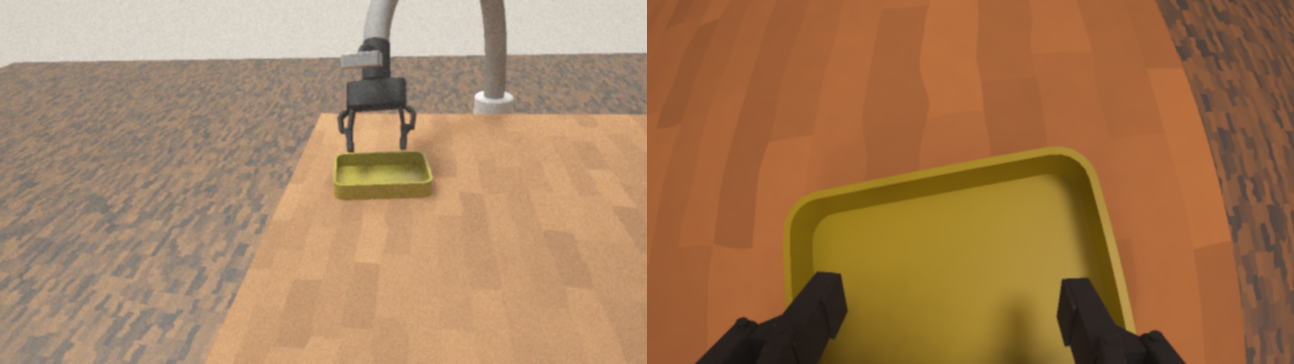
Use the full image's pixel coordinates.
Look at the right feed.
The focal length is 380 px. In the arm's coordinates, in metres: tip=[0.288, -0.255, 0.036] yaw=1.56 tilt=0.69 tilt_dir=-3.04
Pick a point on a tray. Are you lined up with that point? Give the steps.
Tray: pixel (953, 294)
Where the gripper would land, going straight down: (967, 305)
Gap right in the image ≈ -0.008 m
Gap up in the image ≈ 0.007 m
Image right, in the arm's axes = (cos(yaw), sin(yaw)) = (cos(1.56), sin(1.56)) = (0.011, 1.000)
Image up, in the arm's axes = (-sin(yaw), cos(yaw)) = (-1.000, 0.011)
Move = gap right · image right + gap up · image up = -0.008 · (0.011, 1.000) + 0.007 · (-1.000, 0.011) = (-0.007, -0.008) m
Target = tip + move = (0.288, -0.255) + (-0.007, -0.008) = (0.281, -0.263) m
Distance to move = √((-0.007)² + (-0.008)²) = 0.011 m
Lined up (within 0.02 m)? 0.011 < 0.02, so yes
